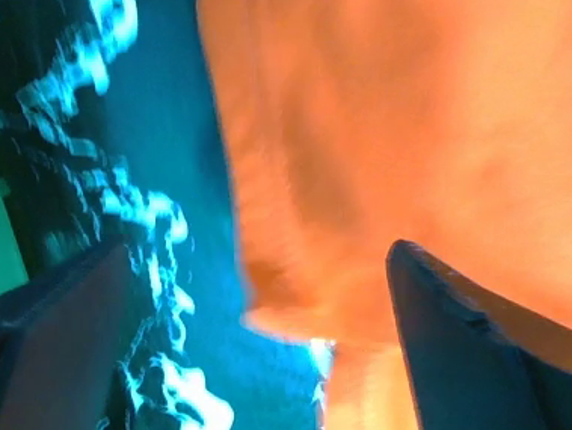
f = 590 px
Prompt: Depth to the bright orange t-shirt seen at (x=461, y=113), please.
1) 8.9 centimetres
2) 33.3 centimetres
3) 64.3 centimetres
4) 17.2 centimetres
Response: 4) 17.2 centimetres

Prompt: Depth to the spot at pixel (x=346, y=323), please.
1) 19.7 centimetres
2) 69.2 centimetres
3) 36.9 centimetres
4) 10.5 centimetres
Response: 1) 19.7 centimetres

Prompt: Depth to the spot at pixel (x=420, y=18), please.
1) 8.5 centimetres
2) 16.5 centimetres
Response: 2) 16.5 centimetres

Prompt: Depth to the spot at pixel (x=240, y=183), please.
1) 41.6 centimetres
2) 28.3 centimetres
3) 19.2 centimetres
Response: 3) 19.2 centimetres

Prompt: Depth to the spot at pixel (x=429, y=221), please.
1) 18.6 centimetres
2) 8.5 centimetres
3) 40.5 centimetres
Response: 1) 18.6 centimetres

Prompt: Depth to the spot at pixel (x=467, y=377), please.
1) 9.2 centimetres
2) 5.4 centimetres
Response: 1) 9.2 centimetres

